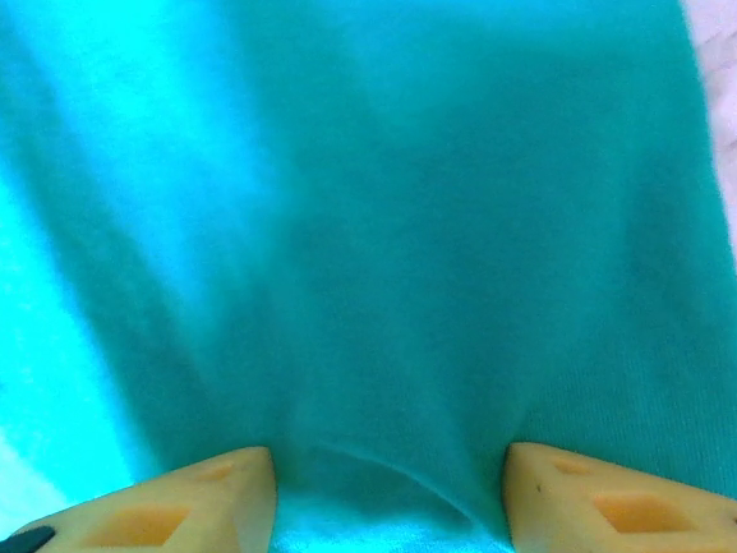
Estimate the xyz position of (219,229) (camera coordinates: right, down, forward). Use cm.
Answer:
(-2.5, -0.8, 8.5)

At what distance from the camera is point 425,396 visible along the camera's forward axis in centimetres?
8.8

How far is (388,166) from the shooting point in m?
0.081

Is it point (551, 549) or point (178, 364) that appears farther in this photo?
point (178, 364)

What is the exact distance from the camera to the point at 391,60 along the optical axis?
7.7 centimetres

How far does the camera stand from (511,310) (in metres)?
0.086

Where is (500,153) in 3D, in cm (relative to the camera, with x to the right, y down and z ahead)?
(2.1, -2.0, 8.0)

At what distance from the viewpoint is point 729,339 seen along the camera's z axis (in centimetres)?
8.4

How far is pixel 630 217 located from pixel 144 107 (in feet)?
0.266

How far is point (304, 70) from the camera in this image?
7.7 centimetres

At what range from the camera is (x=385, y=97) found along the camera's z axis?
0.078 meters

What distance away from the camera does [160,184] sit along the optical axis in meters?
0.083

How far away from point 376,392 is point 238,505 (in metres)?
0.028

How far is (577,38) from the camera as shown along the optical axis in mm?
74

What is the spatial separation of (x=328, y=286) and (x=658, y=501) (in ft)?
0.193

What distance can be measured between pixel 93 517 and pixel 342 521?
0.146ft

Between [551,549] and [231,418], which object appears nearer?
[551,549]

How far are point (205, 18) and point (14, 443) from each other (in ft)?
0.280

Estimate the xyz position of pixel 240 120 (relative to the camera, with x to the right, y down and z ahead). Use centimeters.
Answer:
(-2.0, -2.5, 7.9)

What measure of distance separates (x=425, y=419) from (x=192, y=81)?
0.068 metres
